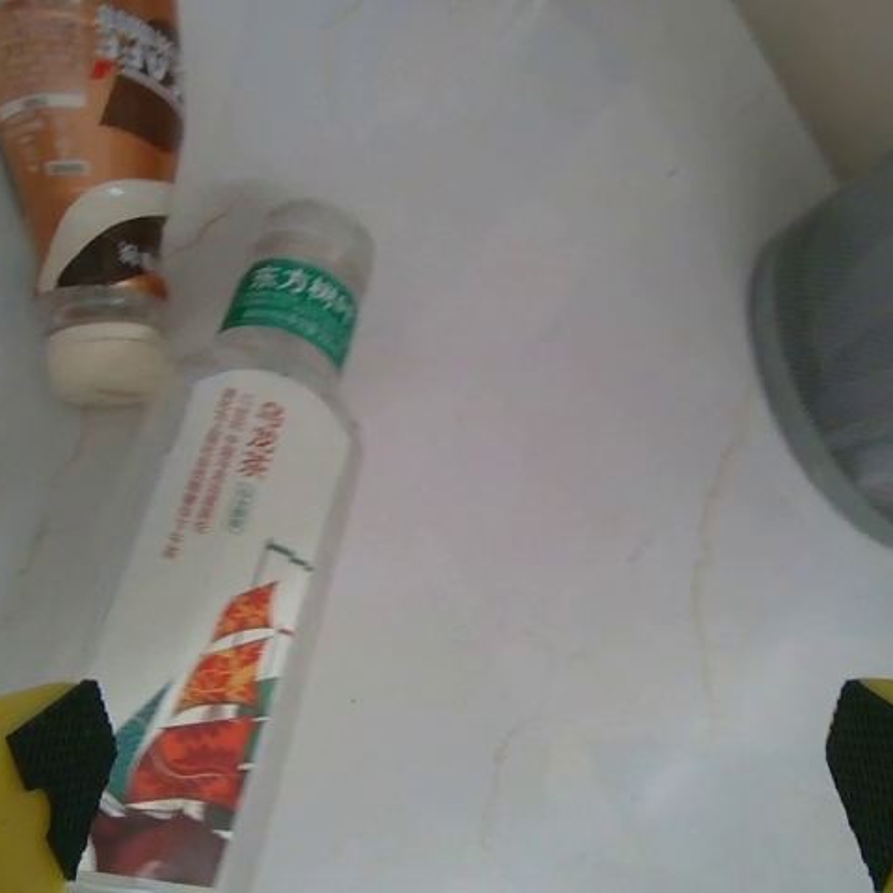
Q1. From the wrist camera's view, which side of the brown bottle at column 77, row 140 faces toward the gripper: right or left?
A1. right

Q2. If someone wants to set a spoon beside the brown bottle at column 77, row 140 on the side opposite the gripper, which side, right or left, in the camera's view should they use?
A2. left

